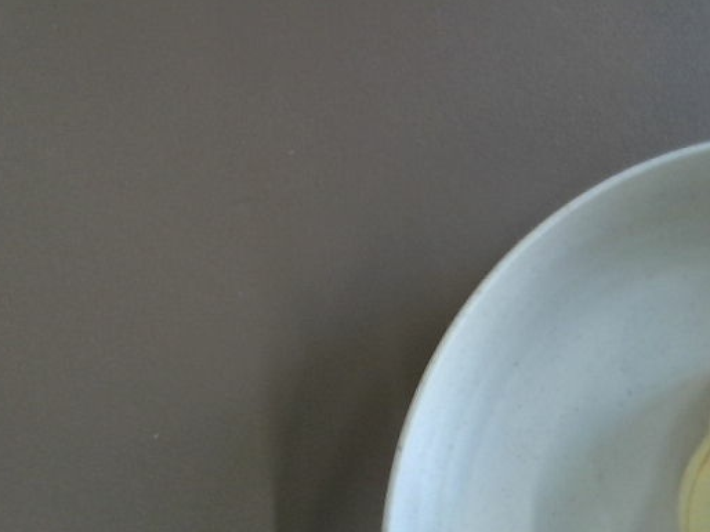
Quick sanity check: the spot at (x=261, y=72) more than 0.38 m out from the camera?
No.
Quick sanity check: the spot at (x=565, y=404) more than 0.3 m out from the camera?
No.
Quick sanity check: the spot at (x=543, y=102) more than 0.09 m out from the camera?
Yes.
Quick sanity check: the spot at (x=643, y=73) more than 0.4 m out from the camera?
No.
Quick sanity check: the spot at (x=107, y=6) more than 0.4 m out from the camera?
No.
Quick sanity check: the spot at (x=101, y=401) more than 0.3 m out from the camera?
No.
